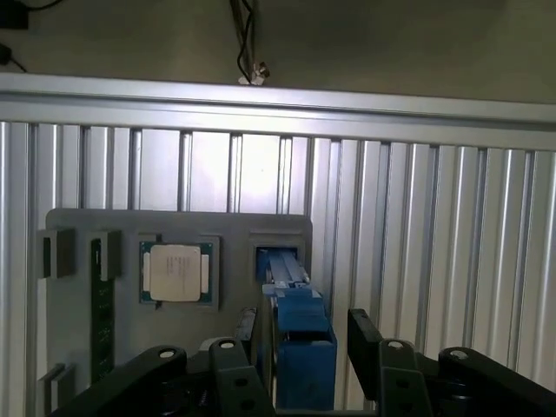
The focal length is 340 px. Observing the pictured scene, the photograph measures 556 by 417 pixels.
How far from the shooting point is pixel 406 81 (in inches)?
42.26

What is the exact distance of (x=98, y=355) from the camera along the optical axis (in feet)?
0.805

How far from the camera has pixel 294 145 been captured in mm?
271

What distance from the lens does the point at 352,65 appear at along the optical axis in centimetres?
106.6

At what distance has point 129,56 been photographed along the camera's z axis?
1040mm

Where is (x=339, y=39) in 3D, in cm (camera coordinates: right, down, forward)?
(19.3, -54.2, 106.4)

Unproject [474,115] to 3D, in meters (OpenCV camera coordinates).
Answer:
(0.158, -0.078, 0.272)

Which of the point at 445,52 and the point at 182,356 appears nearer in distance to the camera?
the point at 182,356

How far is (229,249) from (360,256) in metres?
0.105

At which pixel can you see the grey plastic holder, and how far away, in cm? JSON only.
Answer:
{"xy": [234, 234], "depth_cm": 26.5}

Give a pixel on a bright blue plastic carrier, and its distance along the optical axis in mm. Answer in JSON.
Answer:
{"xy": [301, 304], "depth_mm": 117}

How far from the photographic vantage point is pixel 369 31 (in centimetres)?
106.7

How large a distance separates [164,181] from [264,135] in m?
0.086

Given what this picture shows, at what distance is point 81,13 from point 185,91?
41.89 inches

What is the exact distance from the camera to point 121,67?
1040 millimetres

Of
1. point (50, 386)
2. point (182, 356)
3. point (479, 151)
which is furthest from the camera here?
point (479, 151)

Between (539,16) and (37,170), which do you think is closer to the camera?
(37,170)

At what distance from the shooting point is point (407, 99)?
27.0 cm

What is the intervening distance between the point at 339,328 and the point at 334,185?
4.58 inches
